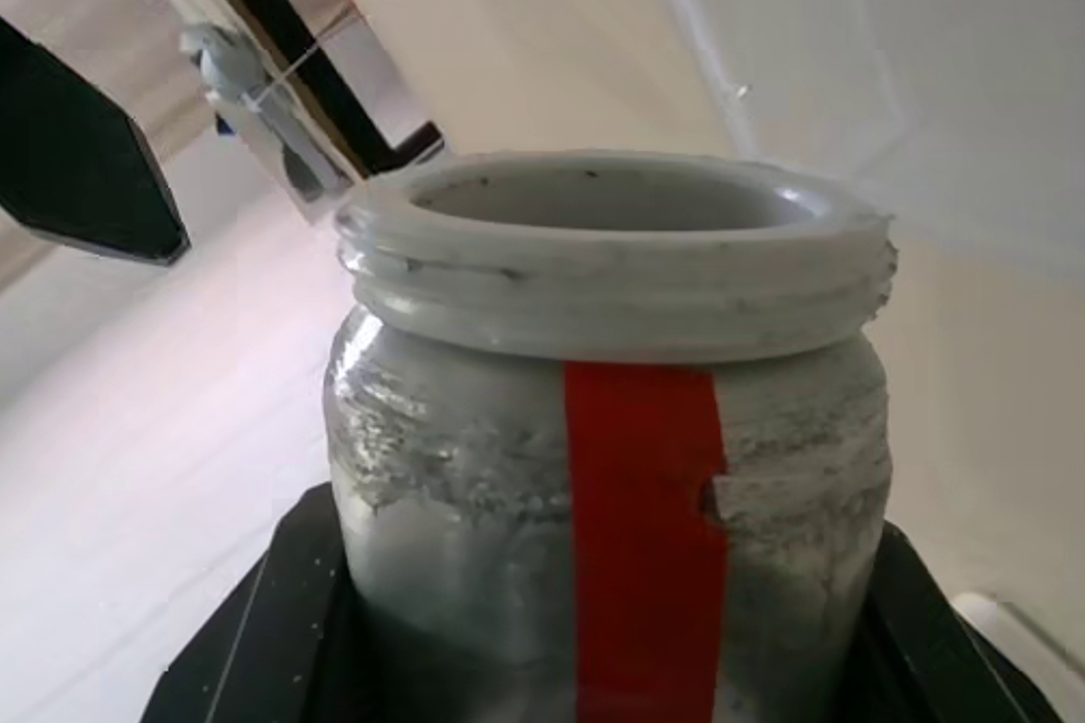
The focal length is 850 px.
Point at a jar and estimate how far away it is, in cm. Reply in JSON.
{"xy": [540, 294], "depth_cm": 5.6}
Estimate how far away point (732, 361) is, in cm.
5.8
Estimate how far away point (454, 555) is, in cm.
6.1
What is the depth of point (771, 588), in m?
0.060
